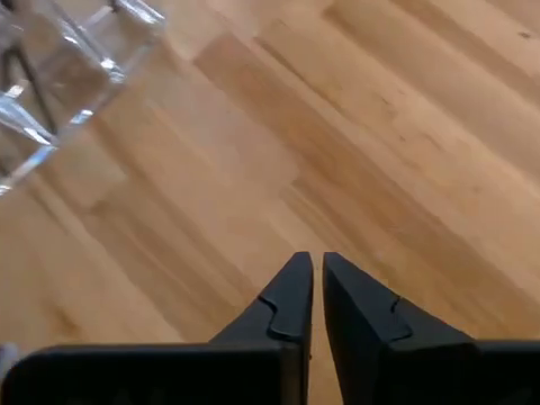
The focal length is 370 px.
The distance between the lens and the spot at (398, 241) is 22 cm.
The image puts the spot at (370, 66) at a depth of 25 cm.
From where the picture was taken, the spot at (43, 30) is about 29 cm away.
